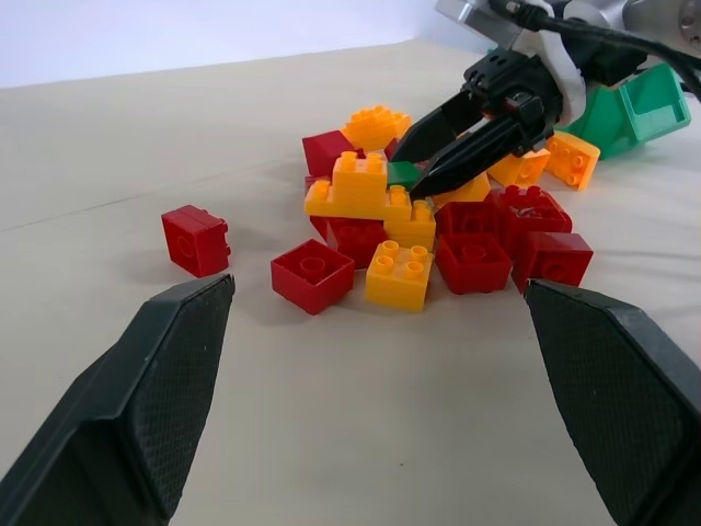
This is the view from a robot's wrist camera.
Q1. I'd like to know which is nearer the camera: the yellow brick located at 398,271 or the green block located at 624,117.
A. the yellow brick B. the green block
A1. A

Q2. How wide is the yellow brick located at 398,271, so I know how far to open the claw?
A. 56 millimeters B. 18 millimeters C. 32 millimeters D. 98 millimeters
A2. C

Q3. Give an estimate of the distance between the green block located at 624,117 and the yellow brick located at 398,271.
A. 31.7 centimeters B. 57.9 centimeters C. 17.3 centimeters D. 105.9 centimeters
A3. A

